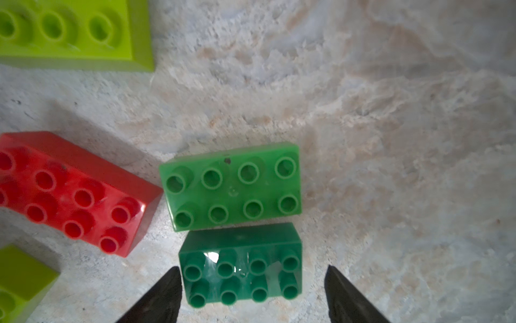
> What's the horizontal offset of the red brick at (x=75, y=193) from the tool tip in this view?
Around 0.079 m to the left.
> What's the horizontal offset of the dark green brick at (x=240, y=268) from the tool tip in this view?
Around 0.006 m to the left.
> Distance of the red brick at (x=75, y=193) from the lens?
I'd say 0.080 m.
